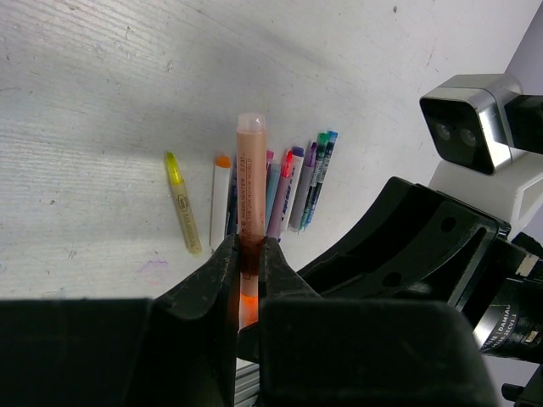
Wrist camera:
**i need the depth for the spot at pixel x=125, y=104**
219 mm

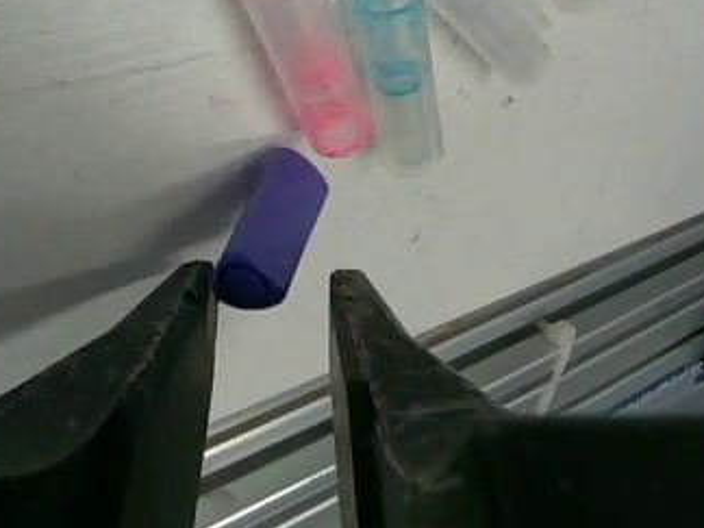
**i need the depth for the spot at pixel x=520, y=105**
194 mm

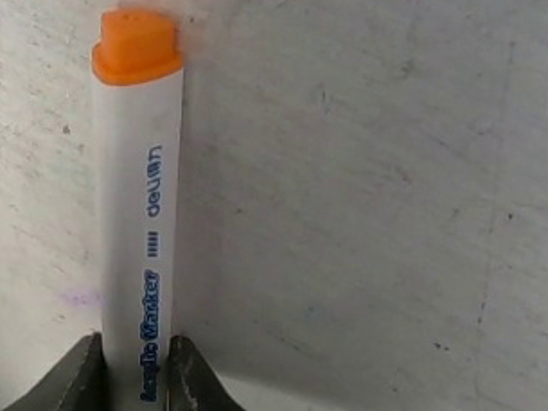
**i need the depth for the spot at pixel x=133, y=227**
115 mm

